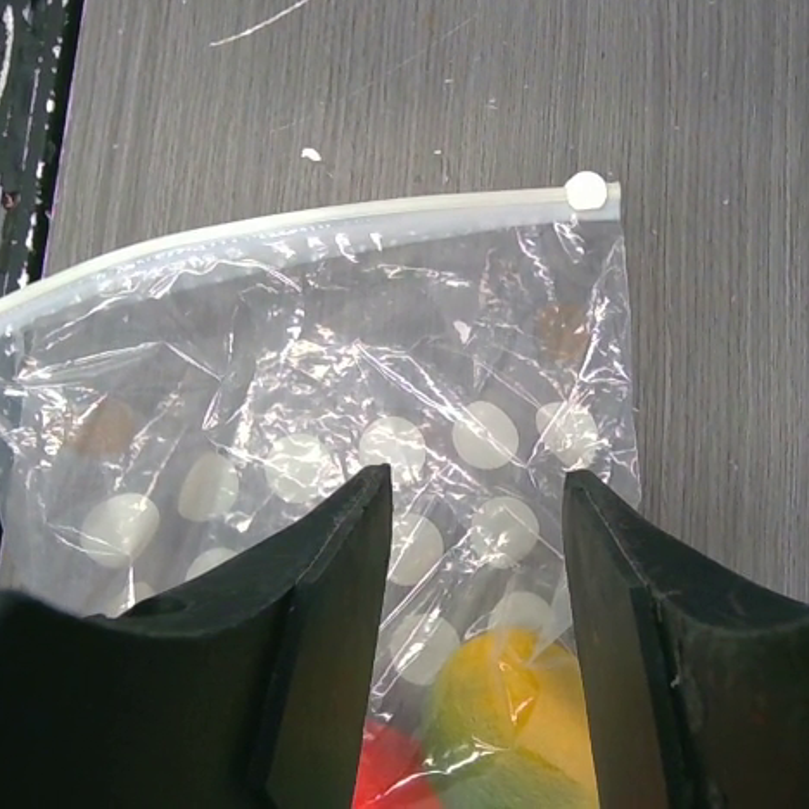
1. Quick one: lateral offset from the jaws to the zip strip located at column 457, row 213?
left 1.1 centimetres
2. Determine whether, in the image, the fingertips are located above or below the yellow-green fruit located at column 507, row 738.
above
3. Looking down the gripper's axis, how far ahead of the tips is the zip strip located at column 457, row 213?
~12.9 centimetres
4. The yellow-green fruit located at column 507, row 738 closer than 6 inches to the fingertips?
yes
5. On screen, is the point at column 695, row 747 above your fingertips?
no
